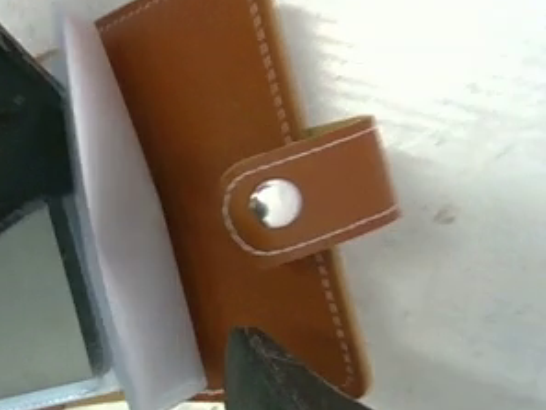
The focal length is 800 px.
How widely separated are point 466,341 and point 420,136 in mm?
53

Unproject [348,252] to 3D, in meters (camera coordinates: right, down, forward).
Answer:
(0.019, 0.013, 0.218)

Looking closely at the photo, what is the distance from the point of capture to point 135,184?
7.15 inches

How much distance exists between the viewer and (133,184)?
182mm

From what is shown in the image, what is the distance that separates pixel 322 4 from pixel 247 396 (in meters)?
0.124

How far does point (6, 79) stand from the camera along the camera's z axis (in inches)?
6.03

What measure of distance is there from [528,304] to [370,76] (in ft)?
0.227

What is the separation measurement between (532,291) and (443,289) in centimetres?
2.0

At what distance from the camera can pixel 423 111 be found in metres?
0.213

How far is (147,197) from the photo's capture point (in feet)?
0.614

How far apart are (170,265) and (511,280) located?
85 mm

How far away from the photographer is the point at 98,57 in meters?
0.180

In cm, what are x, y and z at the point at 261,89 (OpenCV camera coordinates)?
(-0.3, -2.7, 19.0)

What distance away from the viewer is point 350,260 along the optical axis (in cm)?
21.8

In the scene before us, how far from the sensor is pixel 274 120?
190 mm

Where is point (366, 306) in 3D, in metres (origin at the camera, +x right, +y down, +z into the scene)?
(0.024, 0.027, 0.218)

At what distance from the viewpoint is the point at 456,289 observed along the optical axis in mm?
214

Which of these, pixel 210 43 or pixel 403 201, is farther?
pixel 403 201

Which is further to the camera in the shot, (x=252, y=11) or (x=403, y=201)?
(x=403, y=201)

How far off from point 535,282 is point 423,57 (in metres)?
0.062
